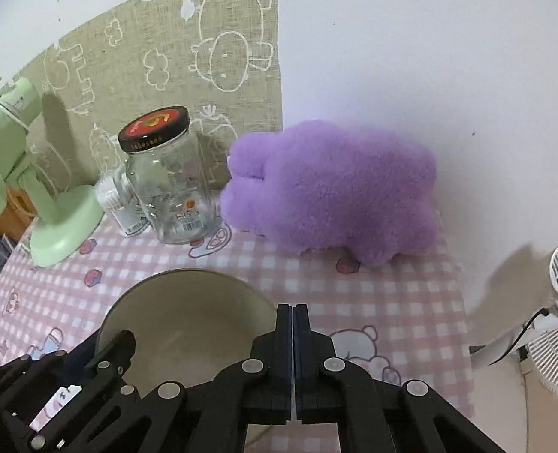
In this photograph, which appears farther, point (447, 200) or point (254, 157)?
point (447, 200)

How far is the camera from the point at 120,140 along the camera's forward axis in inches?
7.89

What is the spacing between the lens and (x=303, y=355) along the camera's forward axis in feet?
0.27

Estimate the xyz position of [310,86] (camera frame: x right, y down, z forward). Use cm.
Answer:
(3.1, -14.7, 24.7)

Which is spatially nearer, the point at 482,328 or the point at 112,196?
the point at 112,196

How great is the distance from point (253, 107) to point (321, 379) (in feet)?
0.91

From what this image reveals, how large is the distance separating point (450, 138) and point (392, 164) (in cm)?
11.2

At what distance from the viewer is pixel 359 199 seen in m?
0.22

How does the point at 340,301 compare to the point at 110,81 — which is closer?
the point at 340,301

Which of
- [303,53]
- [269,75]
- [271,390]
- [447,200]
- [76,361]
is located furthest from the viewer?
[447,200]

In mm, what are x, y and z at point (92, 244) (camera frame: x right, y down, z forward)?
(-262, 21, 304)

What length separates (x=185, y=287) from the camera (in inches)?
5.62

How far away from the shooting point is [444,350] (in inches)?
7.26

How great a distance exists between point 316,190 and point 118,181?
8.29 inches

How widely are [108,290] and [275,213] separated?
0.21 meters

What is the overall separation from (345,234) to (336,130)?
0.330 feet

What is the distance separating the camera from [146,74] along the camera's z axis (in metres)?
0.25

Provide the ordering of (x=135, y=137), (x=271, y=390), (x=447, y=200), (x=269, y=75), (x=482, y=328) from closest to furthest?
(x=271, y=390), (x=135, y=137), (x=269, y=75), (x=447, y=200), (x=482, y=328)

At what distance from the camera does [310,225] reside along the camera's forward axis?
240 millimetres

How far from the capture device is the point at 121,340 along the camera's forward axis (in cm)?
12.5

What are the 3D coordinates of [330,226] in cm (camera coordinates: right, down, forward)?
(4.7, 0.0, 23.6)

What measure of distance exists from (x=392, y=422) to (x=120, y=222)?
0.33 metres

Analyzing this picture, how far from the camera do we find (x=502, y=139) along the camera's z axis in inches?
8.85
